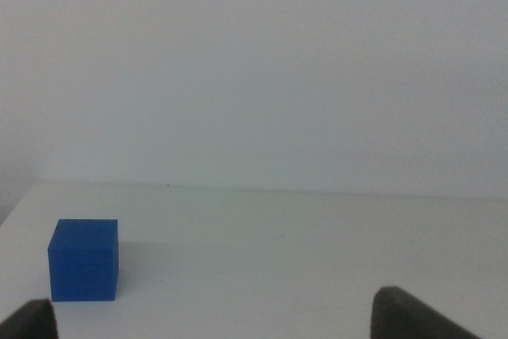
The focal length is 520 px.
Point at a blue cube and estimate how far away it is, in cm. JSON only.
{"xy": [83, 243], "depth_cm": 42.0}
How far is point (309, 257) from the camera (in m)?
0.52
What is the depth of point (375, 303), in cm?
11.3
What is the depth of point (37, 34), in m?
0.59
